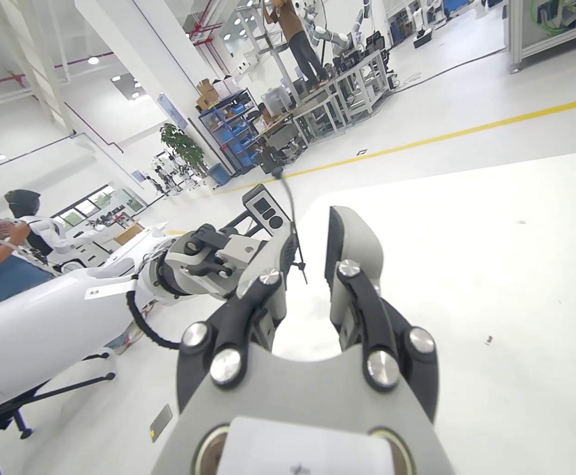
Between the spot at pixel x=303, y=349 and the spot at pixel x=356, y=183, the more distant from the lens is the spot at pixel x=356, y=183.
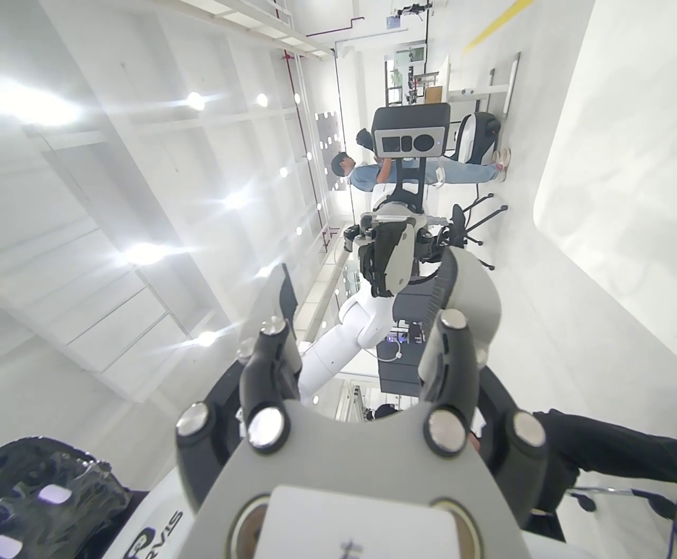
Between the spot at pixel x=476, y=124 and the spot at pixel x=157, y=275, the more distant from the lens is the spot at pixel x=157, y=275.
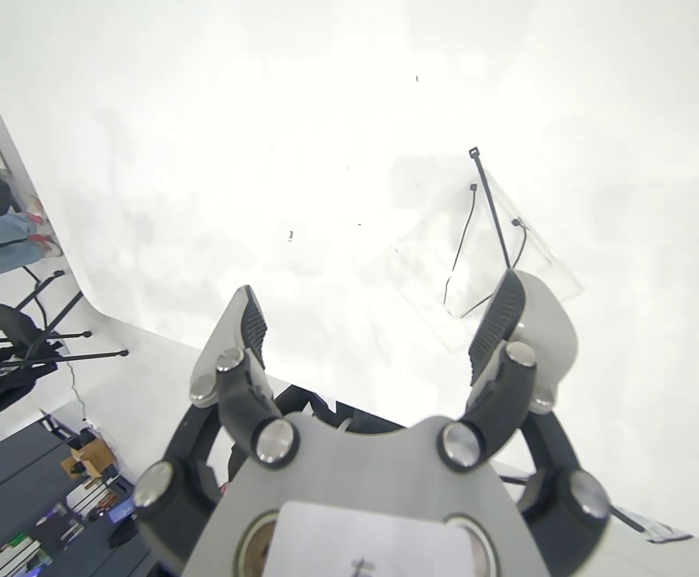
Between the spot at pixel x=430, y=538 and the spot at pixel x=455, y=247, the more distant from the lens is the spot at pixel x=455, y=247.
